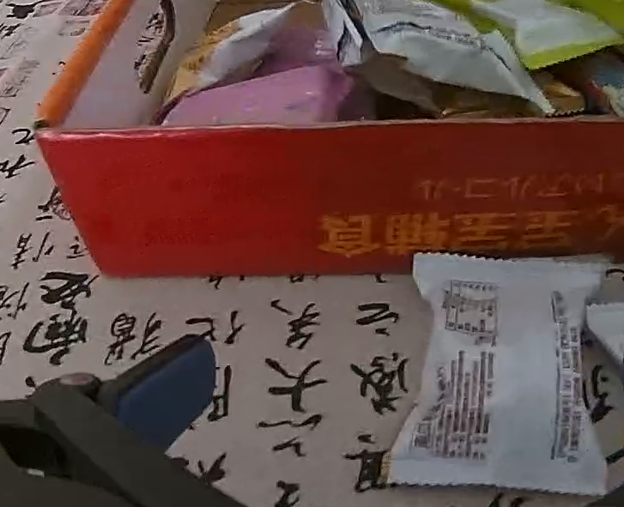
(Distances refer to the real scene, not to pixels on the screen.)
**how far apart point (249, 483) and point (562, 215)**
12.8 cm

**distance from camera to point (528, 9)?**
25.8 cm

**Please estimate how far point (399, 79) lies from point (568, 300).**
10.5 cm

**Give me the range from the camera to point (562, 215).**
19.6 cm

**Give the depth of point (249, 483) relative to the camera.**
17.8 cm

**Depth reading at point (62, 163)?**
18.9 cm

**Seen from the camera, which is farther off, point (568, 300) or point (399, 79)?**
Point (399, 79)

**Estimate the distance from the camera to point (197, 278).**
23.2 cm

